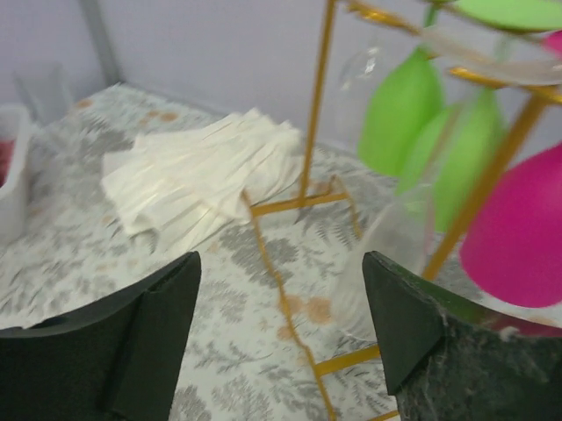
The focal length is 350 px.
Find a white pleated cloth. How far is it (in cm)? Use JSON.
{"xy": [176, 186], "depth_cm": 52.3}
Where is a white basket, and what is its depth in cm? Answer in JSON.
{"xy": [14, 116], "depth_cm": 56.3}
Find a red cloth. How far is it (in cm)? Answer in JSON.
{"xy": [6, 145], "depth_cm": 53.4}
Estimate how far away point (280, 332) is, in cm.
41.1
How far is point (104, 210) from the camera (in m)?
0.546
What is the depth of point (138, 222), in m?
0.486
